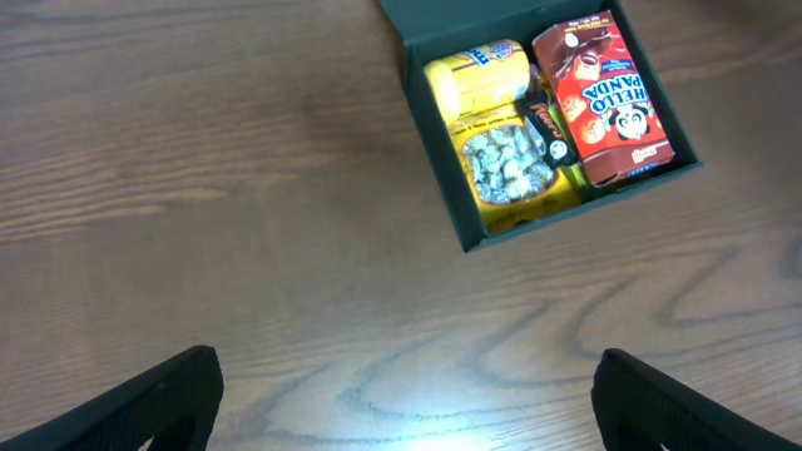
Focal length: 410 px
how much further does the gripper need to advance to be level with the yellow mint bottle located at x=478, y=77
30.4 centimetres from the fingertips.
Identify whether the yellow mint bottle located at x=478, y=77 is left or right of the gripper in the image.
Pretty sure it's right.
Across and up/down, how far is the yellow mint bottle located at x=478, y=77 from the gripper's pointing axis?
The gripper should go 6.5 centimetres right and 3.3 centimetres up.
